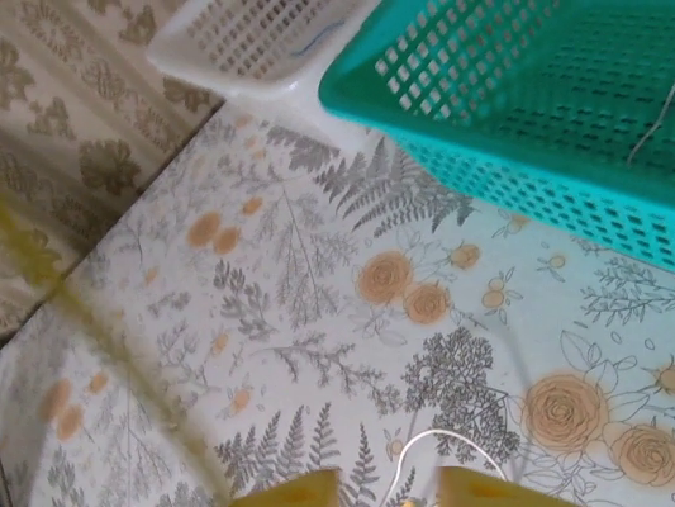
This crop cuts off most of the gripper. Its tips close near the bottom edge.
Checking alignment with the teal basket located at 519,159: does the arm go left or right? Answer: right
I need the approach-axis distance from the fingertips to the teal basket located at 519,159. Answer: ~0.132 m
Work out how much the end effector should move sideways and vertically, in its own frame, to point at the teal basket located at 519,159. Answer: right by 0.054 m and up by 0.041 m
